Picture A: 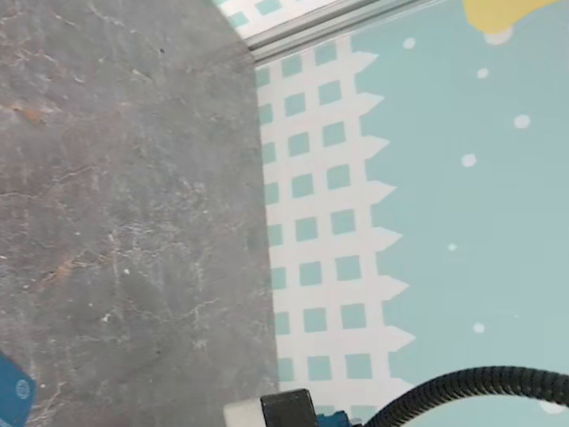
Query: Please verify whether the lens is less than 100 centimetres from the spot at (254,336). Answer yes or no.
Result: yes
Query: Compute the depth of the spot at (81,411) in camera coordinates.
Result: 32.7 centimetres
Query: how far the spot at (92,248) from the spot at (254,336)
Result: 32.1 centimetres
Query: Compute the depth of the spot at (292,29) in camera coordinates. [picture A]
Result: 84.7 centimetres
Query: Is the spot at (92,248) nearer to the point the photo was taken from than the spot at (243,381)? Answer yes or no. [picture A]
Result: yes
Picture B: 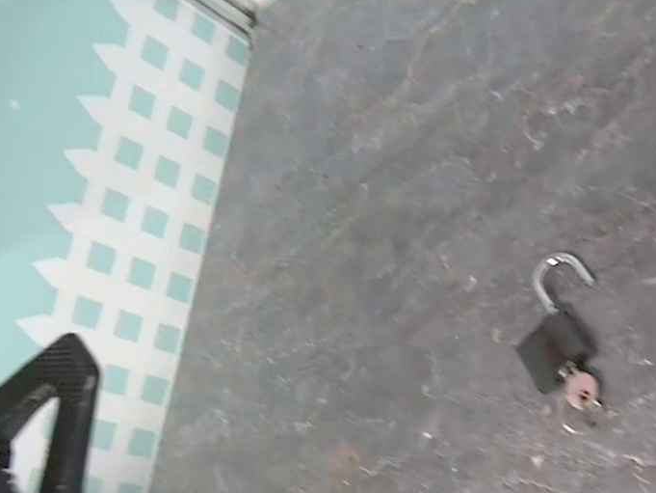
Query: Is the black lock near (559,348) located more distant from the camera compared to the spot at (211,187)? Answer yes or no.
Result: no
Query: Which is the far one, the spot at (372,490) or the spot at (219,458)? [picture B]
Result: the spot at (219,458)
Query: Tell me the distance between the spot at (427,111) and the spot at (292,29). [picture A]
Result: 22.1 centimetres
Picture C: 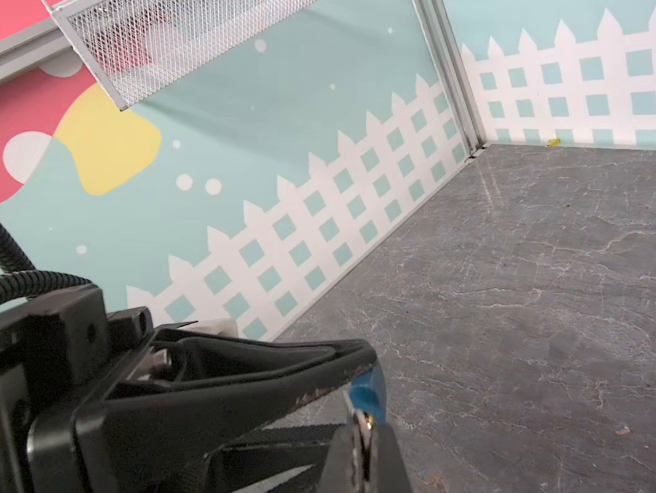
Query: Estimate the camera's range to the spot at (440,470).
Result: 33.1 centimetres
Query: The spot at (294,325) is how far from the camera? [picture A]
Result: 77.1 centimetres
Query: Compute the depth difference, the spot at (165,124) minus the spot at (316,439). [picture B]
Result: 33.6 centimetres
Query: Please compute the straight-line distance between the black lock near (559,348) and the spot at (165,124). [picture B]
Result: 59.7 centimetres
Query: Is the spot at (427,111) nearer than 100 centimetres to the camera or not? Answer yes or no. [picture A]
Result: yes
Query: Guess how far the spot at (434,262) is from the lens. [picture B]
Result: 43.2 centimetres
